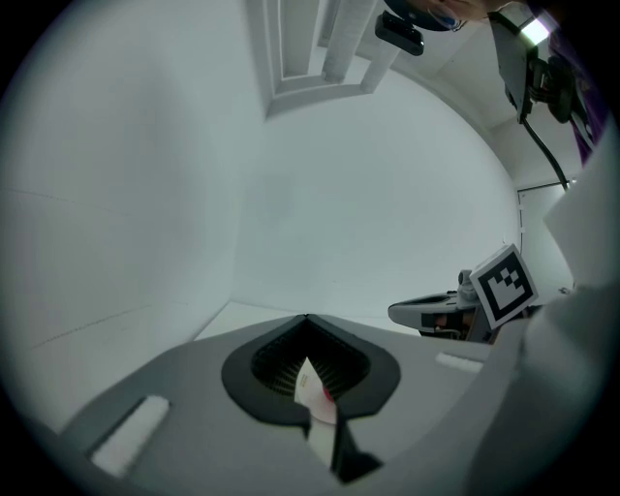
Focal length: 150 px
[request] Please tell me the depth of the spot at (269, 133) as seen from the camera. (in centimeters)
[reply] approx. 54.4cm
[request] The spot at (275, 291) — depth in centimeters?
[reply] approx. 55.7cm
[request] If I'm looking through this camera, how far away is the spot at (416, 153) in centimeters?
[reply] approx. 62.9cm
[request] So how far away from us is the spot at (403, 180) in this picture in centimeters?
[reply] approx. 61.7cm
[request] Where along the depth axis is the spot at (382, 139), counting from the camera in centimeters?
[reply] approx. 60.4cm
